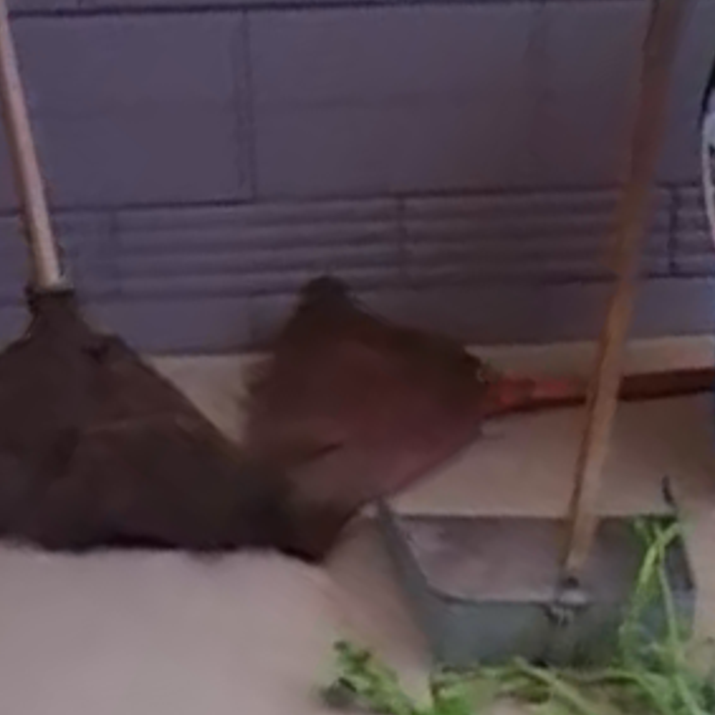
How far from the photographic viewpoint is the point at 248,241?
5.219ft

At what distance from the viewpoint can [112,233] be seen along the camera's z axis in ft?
5.324

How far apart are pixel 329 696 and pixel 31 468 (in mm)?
375

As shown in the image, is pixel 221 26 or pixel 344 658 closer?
pixel 344 658

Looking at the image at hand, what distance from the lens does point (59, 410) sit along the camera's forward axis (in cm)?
138.9

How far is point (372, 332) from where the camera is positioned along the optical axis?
1.581 metres

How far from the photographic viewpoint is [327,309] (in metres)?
1.591

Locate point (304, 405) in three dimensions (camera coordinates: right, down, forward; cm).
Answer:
(-4.9, 4.4, 149.9)

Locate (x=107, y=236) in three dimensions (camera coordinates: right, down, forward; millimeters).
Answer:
(-252, -123, 1624)

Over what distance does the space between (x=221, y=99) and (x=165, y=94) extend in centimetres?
5.5

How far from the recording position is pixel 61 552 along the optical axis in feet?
4.400

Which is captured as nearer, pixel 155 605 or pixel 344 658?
pixel 344 658

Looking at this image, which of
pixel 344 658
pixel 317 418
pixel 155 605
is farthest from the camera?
pixel 317 418

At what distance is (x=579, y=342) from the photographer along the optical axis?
1561mm

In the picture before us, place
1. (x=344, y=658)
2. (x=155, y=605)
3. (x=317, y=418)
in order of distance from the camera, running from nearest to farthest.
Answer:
(x=344, y=658), (x=155, y=605), (x=317, y=418)

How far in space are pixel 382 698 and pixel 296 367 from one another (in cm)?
50.1

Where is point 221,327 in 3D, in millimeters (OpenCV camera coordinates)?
(-137, -31, 1619)

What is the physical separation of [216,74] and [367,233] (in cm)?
21.9

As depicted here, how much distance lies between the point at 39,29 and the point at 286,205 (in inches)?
11.49

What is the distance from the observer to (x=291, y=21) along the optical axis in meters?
1.492

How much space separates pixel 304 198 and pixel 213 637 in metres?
0.501

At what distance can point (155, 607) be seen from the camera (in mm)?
1280
